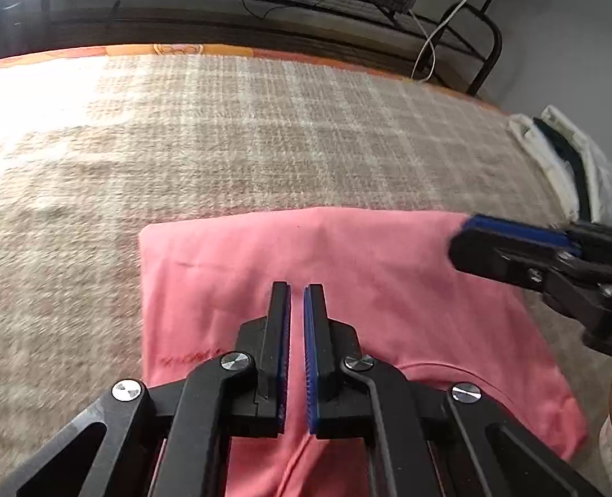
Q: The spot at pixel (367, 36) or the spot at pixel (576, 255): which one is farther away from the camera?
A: The spot at pixel (367, 36).
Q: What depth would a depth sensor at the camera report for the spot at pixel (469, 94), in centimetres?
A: About 101.0 cm.
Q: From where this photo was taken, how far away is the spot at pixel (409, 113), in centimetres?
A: About 32.7 cm.
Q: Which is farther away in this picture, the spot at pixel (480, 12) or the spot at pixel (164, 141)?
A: The spot at pixel (480, 12).
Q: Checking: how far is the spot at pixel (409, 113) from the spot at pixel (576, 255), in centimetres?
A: About 26.0 cm.
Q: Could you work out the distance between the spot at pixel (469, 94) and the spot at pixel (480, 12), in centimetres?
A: About 30.6 cm.
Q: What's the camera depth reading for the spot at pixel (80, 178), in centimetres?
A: About 17.8 cm.
